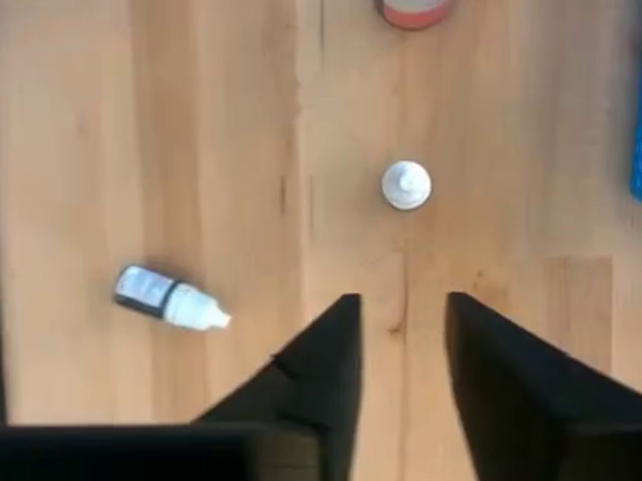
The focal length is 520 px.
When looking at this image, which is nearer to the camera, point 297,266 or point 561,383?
point 561,383

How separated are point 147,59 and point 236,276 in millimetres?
103

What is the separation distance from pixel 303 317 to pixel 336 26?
0.127 metres

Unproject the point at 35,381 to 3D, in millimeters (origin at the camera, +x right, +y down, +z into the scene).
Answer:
(-131, 65, 252)

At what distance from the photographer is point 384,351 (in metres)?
0.228

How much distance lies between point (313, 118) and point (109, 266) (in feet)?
0.372

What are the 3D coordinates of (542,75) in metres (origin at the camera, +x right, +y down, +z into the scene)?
(0.093, -0.069, 0.210)

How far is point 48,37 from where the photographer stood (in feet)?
0.784

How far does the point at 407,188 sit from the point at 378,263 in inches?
1.36

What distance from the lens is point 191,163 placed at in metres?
0.234

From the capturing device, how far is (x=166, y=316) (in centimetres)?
22.3

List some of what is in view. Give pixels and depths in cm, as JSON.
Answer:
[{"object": "tiny white-capped bottle", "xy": [405, 188], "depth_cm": 22.0}]

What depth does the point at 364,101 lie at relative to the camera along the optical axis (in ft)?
0.728

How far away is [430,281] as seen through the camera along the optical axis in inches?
8.80

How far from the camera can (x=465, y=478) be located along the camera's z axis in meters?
0.228

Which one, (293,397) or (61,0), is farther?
(61,0)

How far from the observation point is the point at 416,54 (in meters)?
0.217
